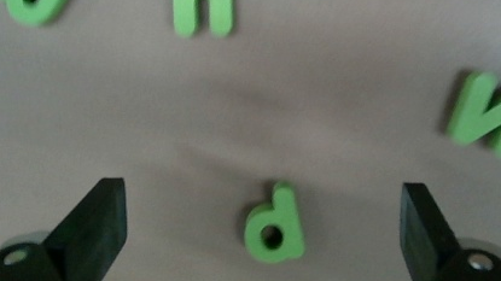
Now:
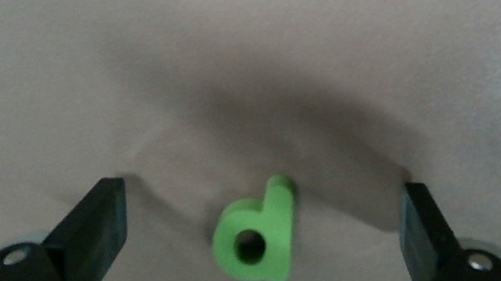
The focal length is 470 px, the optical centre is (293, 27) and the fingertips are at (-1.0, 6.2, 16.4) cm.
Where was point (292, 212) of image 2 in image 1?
[296, 204]
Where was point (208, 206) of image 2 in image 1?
[235, 215]
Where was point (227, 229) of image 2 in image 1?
[253, 229]
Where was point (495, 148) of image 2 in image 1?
[422, 125]
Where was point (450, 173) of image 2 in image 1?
[396, 149]
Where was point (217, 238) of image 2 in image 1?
[247, 237]
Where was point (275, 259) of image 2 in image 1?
[292, 242]
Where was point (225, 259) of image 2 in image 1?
[256, 251]
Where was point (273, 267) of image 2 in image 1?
[291, 247]
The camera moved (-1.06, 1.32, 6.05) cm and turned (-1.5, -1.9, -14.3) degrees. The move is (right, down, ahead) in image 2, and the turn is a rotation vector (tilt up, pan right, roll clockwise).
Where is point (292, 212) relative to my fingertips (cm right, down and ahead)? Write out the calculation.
Match in image 1: (296, 204)
Lens distortion: small
Without the rotation = (296, 204) rotated by (1.5, 1.9, 14.3) degrees = (269, 187)
Parallax in y = 187 - 212 = -25 px
Pixels from centre = 187 - 27 = 160 px
Depth = (focal length * move down - pixels from centre * move ahead) / parallax = (470 * 1.32 - 160 * 6.05) / (-25) = (620.4 - 968) / (-25) = -347.6 / (-25) = 13.9 cm
Right of the camera = (x - centre x) * depth / focal length = (292 - 293) * 13.9 / 470 = 0.0 cm
Down from the camera = (y - centre y) * depth / focal length = (212 - 27) * 13.9 / 470 = 5.5 cm
Offset = (right, down, depth) - fingertips = (0.0, 5.5, 13.9) - (-1.0, 6.2, 16.4) = (1.0, -0.7, -2.5) cm
Would the fingertips close on that exact spot? yes
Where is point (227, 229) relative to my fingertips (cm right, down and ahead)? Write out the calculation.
Match in image 1: (253, 229)
Lens distortion: small
Without the rotation = (253, 229) rotated by (1.5, 1.9, 14.3) degrees = (222, 200)
Parallax in y = 200 - 229 = -29 px
Pixels from centre = 200 - 27 = 173 px
Depth = (focal length * move down - pixels from centre * move ahead) / parallax = (470 * 1.32 - 173 * 6.05) / (-29) = (620.4 - 1046.65) / (-29) = -426.25 / (-29) = 14.7 cm
Right of the camera = (x - centre x) * depth / focal length = (227 - 293) * 14.7 / 470 = -2.1 cm
Down from the camera = (y - centre y) * depth / focal length = (229 - 27) * 14.7 / 470 = 6.3 cm
Offset = (right, down, depth) - fingertips = (-2.1, 6.3, 14.7) - (-1.0, 6.2, 16.4) = (-1.1, 0.1, -1.7) cm
Would the fingertips close on that exact spot? yes
